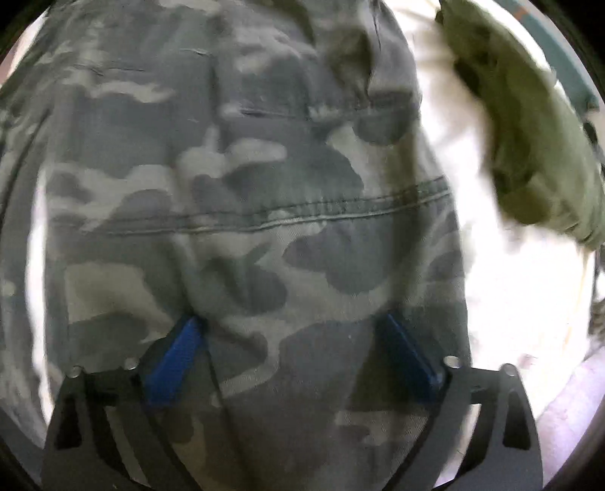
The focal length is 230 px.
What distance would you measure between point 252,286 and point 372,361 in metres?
0.063

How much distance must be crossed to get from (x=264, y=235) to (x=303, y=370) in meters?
0.059

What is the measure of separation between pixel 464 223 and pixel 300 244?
3.49 inches

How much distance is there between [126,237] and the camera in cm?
8.7

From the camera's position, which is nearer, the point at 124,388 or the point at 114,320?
the point at 124,388

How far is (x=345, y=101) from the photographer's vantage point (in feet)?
0.335

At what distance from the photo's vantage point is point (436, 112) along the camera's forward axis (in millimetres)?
114

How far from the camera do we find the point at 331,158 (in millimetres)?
99

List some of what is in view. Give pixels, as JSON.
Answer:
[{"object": "olive garment", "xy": [529, 132]}]

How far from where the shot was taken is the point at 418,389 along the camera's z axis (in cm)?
6.6

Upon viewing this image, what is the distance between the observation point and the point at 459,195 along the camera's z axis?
0.336 ft

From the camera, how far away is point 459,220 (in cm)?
9.9

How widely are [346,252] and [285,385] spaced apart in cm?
6.3

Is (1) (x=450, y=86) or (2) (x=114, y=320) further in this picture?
(1) (x=450, y=86)

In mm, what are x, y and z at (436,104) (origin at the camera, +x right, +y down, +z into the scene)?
(98, -101, 115)

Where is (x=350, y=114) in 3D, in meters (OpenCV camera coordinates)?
(0.029, -0.070, 0.102)

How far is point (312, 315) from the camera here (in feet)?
0.306

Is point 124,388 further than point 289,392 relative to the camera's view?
No
